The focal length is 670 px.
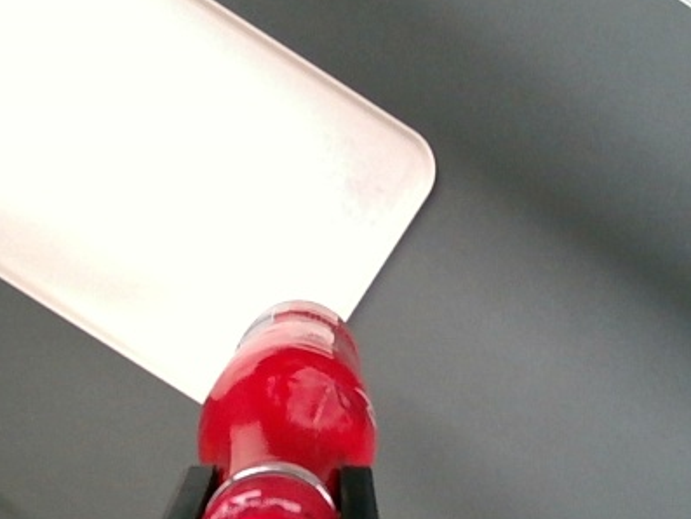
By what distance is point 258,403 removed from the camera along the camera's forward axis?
16.0 cm

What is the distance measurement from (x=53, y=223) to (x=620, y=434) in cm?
48.6

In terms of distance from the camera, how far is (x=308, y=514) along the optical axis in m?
0.115

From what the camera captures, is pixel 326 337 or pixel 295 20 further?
pixel 295 20

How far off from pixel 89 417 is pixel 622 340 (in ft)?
1.421

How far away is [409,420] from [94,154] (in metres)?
0.327

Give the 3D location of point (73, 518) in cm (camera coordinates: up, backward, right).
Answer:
(-21.1, -52.9, -22.1)

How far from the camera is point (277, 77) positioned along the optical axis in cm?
51.9

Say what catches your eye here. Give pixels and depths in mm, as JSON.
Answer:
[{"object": "bottle", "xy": [286, 387], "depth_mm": 164}, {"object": "cream-white tray", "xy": [129, 143], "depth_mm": 514}]

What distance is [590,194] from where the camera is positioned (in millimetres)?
541

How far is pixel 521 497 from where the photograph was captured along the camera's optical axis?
552 millimetres

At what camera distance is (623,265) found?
0.546 m

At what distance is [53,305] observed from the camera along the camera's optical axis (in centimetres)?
51.8

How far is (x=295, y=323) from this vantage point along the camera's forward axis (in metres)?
0.206

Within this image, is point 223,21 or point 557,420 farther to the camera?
point 557,420

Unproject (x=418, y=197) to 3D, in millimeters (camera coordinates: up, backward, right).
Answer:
(48, -530, 57)

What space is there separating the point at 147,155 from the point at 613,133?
0.366 metres
